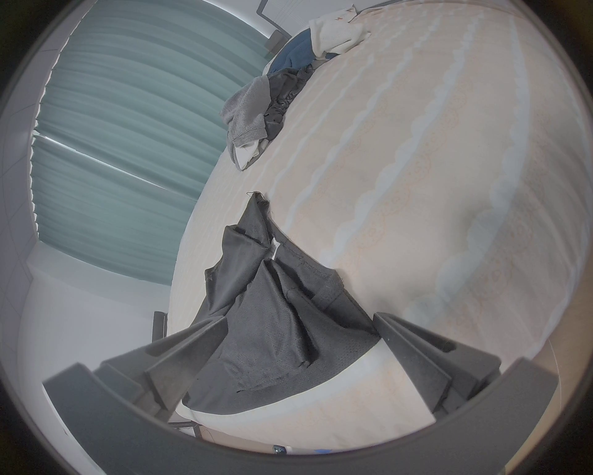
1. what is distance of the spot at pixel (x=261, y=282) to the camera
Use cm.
16.9cm
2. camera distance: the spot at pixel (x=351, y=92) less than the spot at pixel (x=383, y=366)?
no
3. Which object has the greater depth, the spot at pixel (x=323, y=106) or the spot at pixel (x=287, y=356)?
the spot at pixel (x=323, y=106)
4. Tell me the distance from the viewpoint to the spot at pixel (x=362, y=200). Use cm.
12.2cm
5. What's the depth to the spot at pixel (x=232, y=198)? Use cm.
38.8cm
